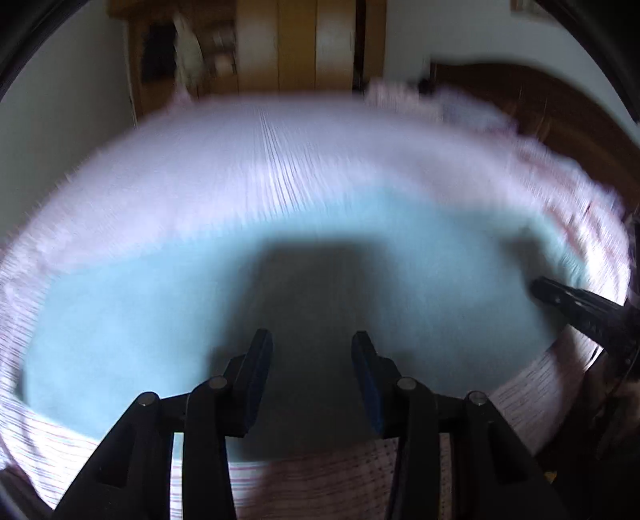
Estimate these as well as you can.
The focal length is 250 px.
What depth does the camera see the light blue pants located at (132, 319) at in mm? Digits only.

140

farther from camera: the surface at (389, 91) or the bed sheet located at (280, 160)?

surface at (389, 91)

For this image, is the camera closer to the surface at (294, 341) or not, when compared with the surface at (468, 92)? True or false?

True

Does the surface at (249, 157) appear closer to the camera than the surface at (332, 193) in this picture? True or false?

False

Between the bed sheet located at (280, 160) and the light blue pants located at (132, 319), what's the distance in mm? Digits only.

287

